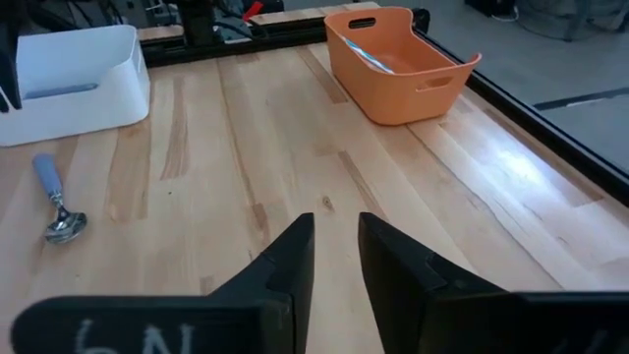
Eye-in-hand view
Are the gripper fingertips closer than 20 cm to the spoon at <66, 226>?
no
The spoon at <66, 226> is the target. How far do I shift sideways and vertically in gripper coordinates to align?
left 23.9 cm and down 9.3 cm
